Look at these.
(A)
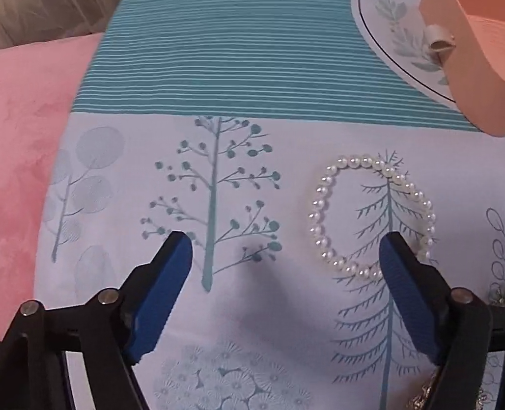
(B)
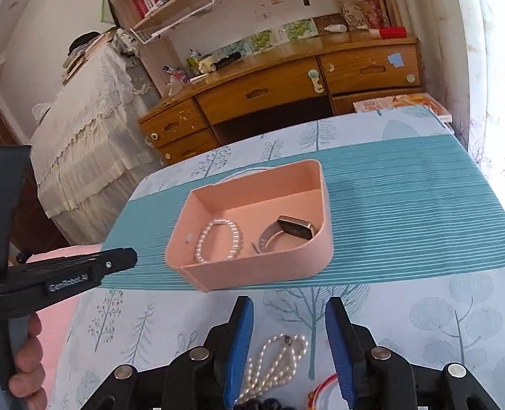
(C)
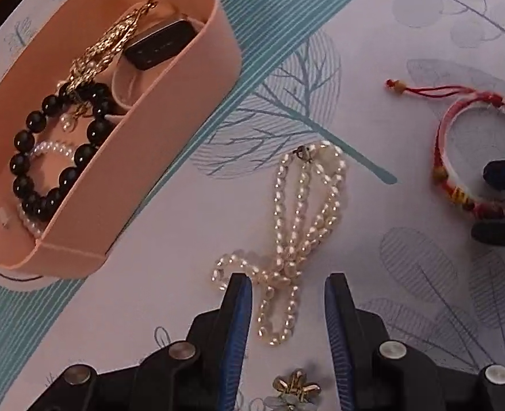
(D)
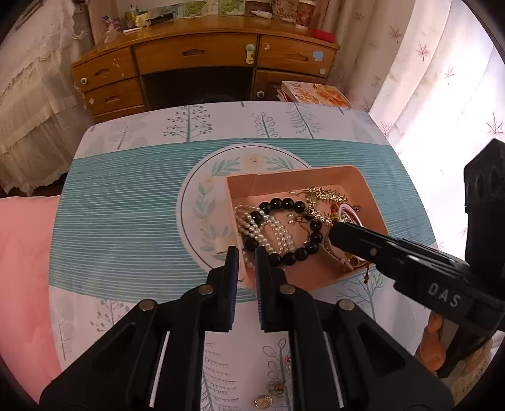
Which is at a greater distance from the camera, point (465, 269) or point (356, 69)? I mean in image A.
point (356, 69)
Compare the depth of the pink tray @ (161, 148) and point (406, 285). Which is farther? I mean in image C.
the pink tray @ (161, 148)
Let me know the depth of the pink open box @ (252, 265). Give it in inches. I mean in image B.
8.9 inches
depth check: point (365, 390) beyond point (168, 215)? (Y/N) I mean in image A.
N
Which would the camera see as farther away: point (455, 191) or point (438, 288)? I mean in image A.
point (455, 191)
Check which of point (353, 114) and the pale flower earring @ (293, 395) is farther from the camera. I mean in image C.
point (353, 114)
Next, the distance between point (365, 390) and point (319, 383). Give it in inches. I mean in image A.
1.0 inches
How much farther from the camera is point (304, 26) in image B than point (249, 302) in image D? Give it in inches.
36.0 inches
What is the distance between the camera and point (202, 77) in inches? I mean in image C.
6.4 inches
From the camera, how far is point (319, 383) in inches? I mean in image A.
5.6 inches
